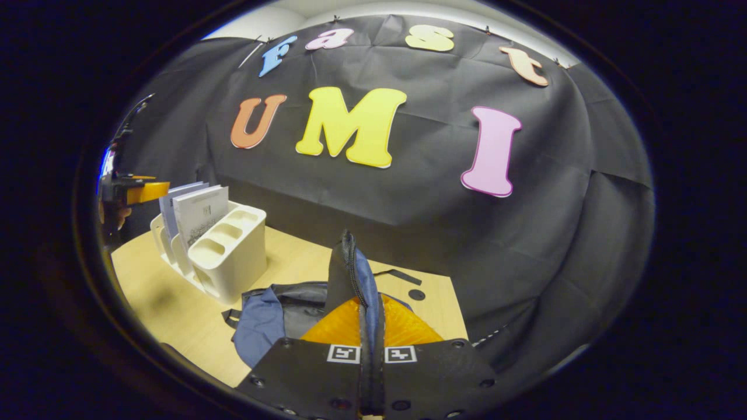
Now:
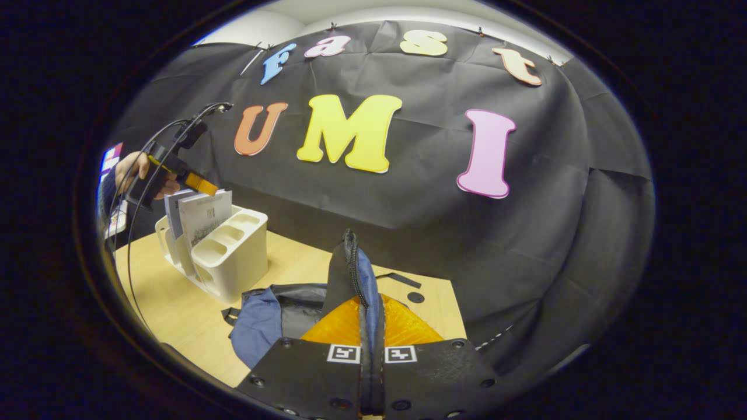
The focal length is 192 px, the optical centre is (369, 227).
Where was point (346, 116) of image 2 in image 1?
[348, 109]
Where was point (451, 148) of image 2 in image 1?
[456, 145]
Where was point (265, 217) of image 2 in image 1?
[263, 214]
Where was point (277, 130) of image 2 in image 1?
[275, 123]
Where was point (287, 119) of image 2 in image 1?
[286, 111]
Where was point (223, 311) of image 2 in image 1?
[223, 313]
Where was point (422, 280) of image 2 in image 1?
[422, 277]
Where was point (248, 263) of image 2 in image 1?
[247, 263]
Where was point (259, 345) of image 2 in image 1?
[262, 347]
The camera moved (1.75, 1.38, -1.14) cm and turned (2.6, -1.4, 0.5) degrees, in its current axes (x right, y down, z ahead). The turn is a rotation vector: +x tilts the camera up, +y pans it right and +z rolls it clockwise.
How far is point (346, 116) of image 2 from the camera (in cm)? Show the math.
Match in image 1: (348, 109)
Lens distortion: too large to triangulate
Depth by eye ≈ 56.0 cm
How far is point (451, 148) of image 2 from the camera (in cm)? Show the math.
Match in image 1: (456, 145)
Lens distortion: too large to triangulate
Depth by eye ≈ 47.1 cm
